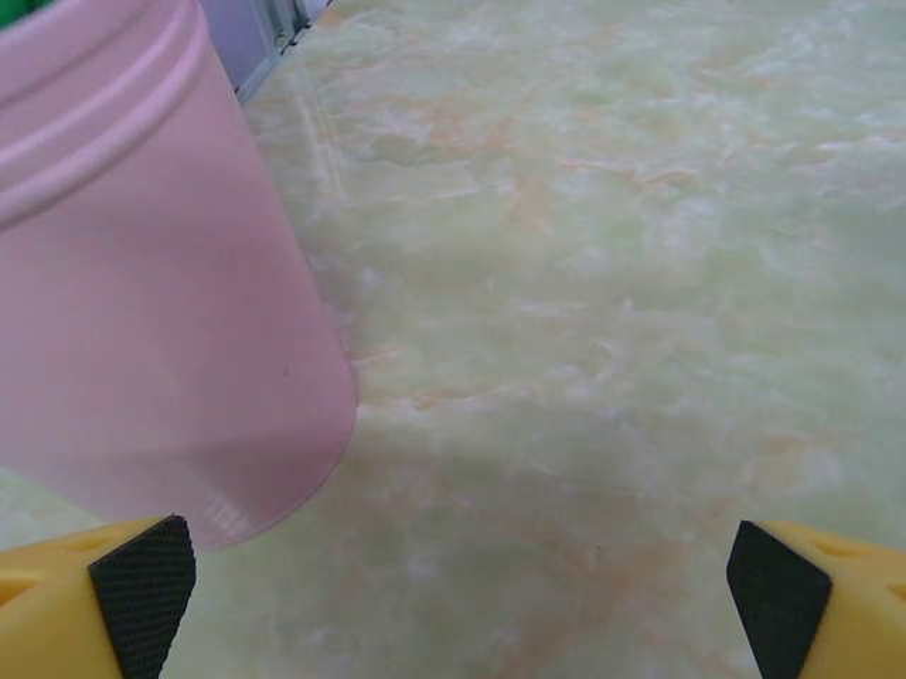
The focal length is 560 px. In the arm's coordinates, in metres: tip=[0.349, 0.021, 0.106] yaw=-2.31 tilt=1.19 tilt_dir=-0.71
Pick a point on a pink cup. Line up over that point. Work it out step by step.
Pink cup: at (156, 283)
Going straight down, the gripper lands at: (485, 628)
Gap right in the picture ≈ -0.060 m
Gap up in the picture ≈ 0.042 m
Picture right, in the arm's axes = (cos(yaw), sin(yaw)) = (cos(-2.31), sin(-2.31)) = (-0.674, -0.739)
Picture up, in the arm's axes = (-sin(yaw), cos(yaw)) = (0.739, -0.674)
Move = gap right × picture right + gap up × picture up = -0.060 × (-0.674, -0.739) + 0.042 × (0.739, -0.674) = (0.071, 0.016) m
Goal = tip + move = (0.349, 0.021) + (0.071, 0.016) = (0.420, 0.037) m
Distance to move = √(0.071² + 0.016²) = 0.073 m
Lined up before the move (within 0.02 m)? 0.073 ≥ 0.02, so no
